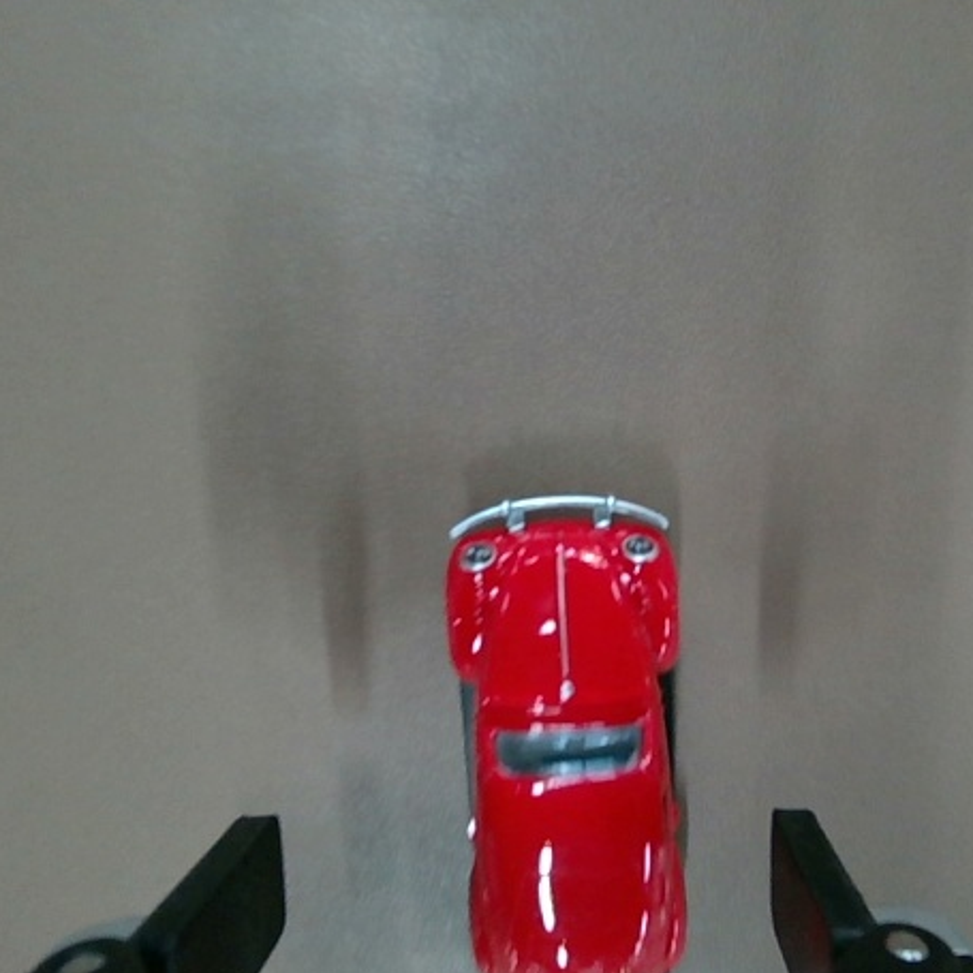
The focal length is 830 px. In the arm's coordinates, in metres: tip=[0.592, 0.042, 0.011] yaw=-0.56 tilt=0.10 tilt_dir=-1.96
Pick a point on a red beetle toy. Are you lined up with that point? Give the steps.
Red beetle toy: pixel (569, 764)
Where the gripper would land: (531, 829)
Error right in the picture ≈ 0.009 m
Error up in the picture ≈ 0.022 m
Picture right, in the arm's axes = (cos(yaw), sin(yaw)) = (cos(-0.56), sin(-0.56)) = (0.847, -0.531)
Picture up, in the arm's axes = (-sin(yaw), cos(yaw)) = (0.531, 0.847)
Move = error right · picture right + error up · picture up = 0.009 · (0.847, -0.531) + 0.022 · (0.531, 0.847) = (0.019, 0.014) m
Goal = tip + move = (0.592, 0.042) + (0.019, 0.014) = (0.611, 0.056) m
Distance to move = √(0.019² + 0.014²) = 0.024 m
Lined up (within 0.02 m)? 0.024 ≥ 0.02, so no
